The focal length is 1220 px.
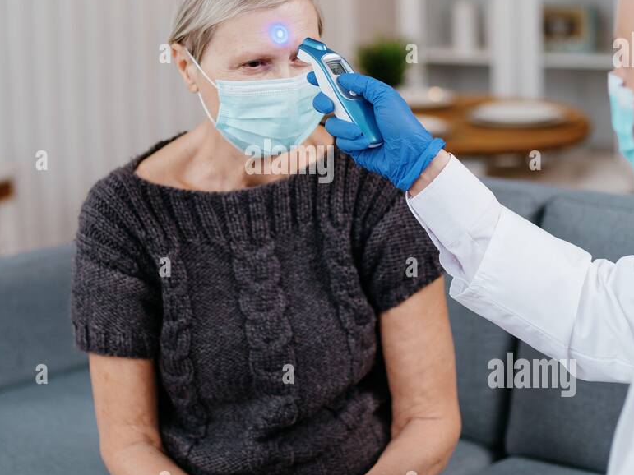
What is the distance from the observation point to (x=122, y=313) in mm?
1543

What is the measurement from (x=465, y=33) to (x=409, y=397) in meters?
3.39

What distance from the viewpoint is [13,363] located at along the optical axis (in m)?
2.32

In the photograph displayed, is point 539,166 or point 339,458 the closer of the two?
point 339,458

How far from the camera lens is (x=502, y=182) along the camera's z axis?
85.1 inches

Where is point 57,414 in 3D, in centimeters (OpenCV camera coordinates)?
(-47, 32, 220)

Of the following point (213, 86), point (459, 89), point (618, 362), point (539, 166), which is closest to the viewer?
point (618, 362)

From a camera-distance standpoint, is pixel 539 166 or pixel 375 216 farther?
pixel 539 166

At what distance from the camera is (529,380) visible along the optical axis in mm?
2001

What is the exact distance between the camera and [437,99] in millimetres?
3859

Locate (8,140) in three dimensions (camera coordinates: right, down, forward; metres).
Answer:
(-1.10, -0.35, 4.33)

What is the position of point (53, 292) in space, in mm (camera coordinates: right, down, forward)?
(-512, 106, 2365)

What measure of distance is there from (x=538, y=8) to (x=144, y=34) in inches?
59.2

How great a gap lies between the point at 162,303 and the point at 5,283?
801 mm

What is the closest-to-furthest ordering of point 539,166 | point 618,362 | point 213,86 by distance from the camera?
point 618,362
point 213,86
point 539,166

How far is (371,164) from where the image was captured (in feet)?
4.36

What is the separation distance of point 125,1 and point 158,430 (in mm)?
3247

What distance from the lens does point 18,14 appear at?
169 inches

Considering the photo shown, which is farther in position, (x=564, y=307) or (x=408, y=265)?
(x=408, y=265)

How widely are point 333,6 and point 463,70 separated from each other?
2.39ft

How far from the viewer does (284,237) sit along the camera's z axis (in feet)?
5.21

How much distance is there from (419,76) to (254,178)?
11.2 feet

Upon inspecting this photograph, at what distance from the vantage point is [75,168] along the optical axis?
14.9ft
